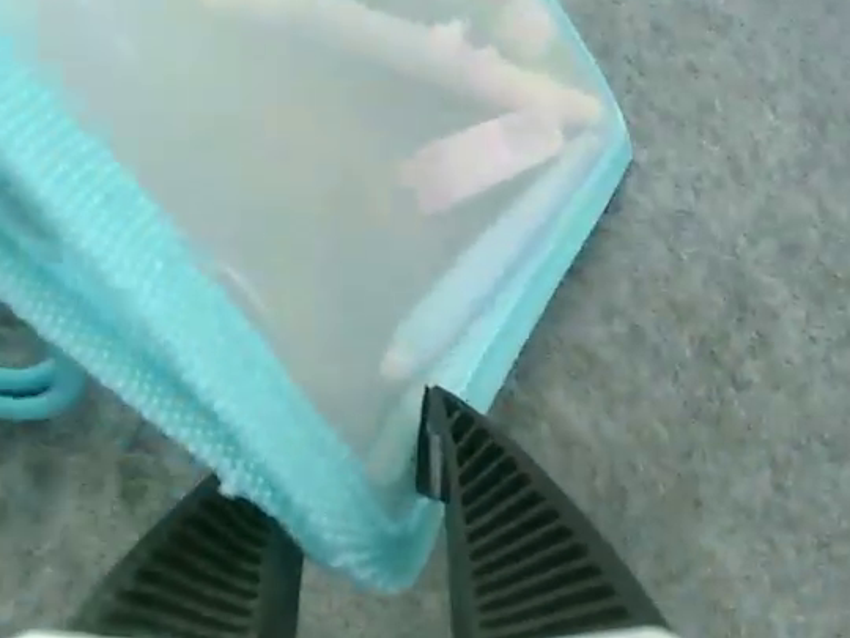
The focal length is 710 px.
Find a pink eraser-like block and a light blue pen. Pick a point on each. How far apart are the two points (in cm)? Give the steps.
Pink eraser-like block: at (487, 155), depth ≈ 20.8 cm
Light blue pen: at (501, 241), depth ≈ 20.1 cm
Offset in the image plane ≈ 2.6 cm
Depth offset = 20.8 - 20.1 = 0.7 cm
Straight-line distance = √(offset in the image plane² + depth offset²) = √(2.6² + 0.7²) = 2.7 cm
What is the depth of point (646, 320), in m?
0.232
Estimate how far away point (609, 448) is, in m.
0.215
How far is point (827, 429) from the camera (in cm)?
23.9
